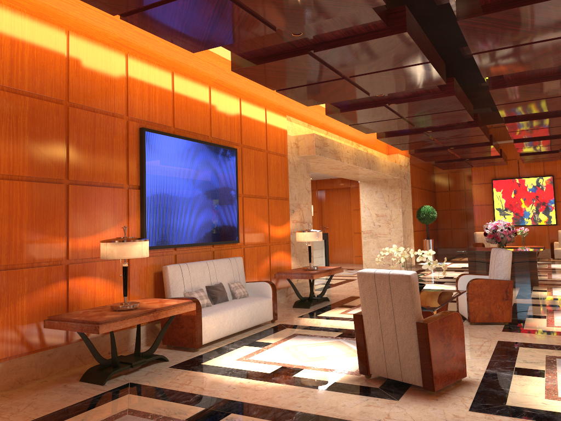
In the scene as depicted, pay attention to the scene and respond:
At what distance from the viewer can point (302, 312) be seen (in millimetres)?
7632

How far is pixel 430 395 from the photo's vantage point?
379cm

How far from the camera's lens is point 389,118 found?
8.94 metres

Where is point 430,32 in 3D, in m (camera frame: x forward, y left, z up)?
(7.22, -2.23, 2.36)

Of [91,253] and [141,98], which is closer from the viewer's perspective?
[91,253]

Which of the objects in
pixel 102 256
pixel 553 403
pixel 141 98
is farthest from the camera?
pixel 141 98

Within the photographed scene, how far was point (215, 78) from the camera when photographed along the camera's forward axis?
23.9 ft

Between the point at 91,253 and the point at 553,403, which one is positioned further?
the point at 91,253

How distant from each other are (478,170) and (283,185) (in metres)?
11.8

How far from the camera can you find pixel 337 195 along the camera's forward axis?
17583 mm

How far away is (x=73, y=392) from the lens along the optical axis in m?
4.14

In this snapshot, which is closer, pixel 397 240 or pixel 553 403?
pixel 553 403

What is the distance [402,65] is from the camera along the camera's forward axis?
596 cm

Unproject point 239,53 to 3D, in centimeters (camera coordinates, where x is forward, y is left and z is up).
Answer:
(566, 48, 160)

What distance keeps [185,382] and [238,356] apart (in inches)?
36.6

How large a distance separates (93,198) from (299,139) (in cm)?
518

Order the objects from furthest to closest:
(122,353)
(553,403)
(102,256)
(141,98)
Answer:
(141,98)
(122,353)
(102,256)
(553,403)

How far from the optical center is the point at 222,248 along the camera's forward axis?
23.4 ft

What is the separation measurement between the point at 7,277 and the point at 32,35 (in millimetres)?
2273

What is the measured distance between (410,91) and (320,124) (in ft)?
10.8

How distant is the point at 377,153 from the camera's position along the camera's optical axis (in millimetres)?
14184

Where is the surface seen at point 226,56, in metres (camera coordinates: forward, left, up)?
(7.60, 0.85, 2.10)

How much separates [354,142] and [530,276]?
5.08m
